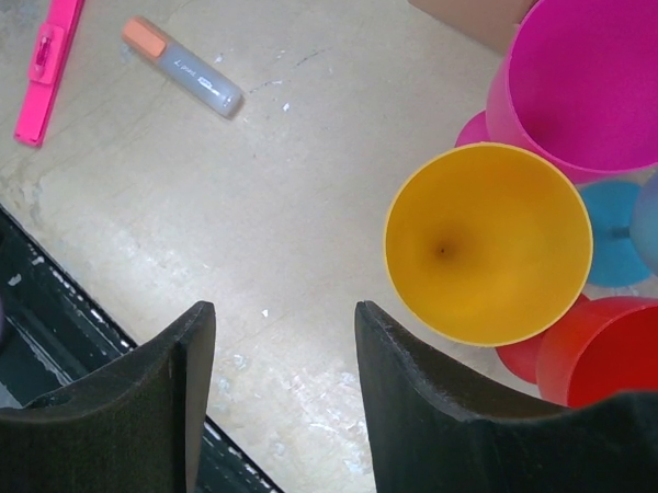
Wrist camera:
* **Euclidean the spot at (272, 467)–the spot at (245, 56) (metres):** 0.333
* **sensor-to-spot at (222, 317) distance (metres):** 0.382
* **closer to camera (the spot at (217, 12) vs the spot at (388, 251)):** spot at (388, 251)
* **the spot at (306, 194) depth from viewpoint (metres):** 0.378
